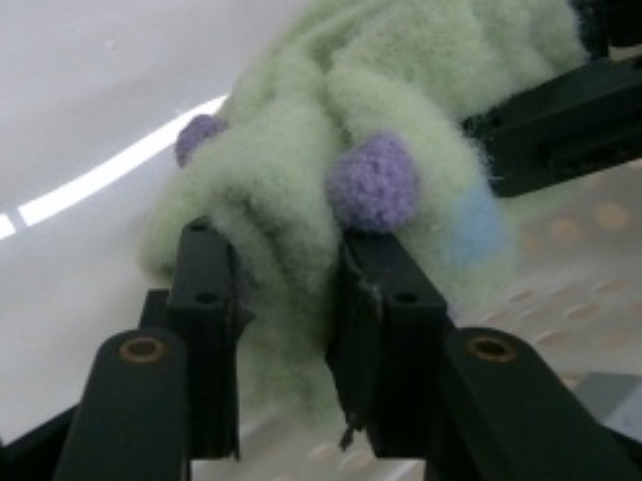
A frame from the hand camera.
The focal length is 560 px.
<question>What distance separates the surface at (419, 32) from the camera? No need to be exact. Use a full sentence.</question>
<answer>Measured from the camera, the surface at (419, 32) is 10 centimetres away.</answer>
<question>What distance separates the pale green fuzzy cloth at (362, 118) from the surface at (622, 393)? No need to be exact. Use a full sentence.</question>
<answer>A string stretched from the pale green fuzzy cloth at (362, 118) to the surface at (622, 393) would measure 8 centimetres.</answer>
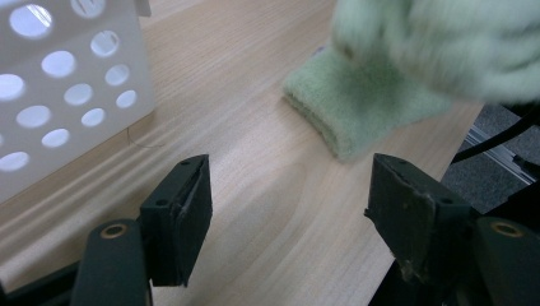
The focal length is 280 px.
<question>What distance separates the cloth at (363, 109) from the camera? No need to be exact. Use a full sentence.</question>
<answer>Measured from the camera, the cloth at (363, 109) is 15 centimetres away.</answer>
<question>What distance separates the cloth at (363, 109) from the surface at (87, 174)? No need to be exact. Use a full sentence.</question>
<answer>A string stretched from the cloth at (363, 109) to the surface at (87, 174) would measure 14 centimetres.</answer>
